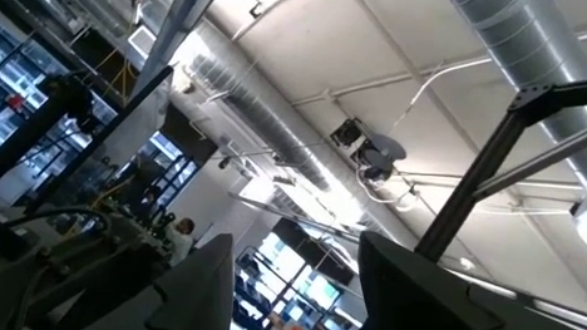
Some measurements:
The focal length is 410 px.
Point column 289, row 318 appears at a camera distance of 4928 millimetres.
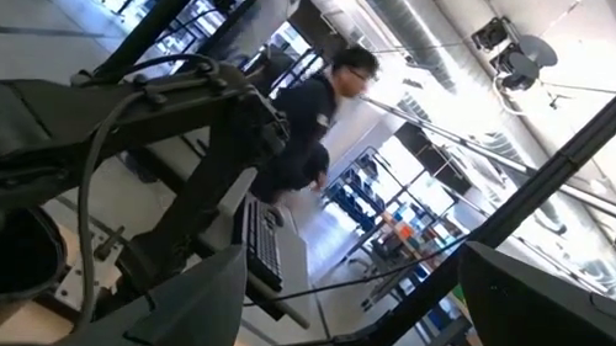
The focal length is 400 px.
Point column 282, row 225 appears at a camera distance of 1405 millimetres.
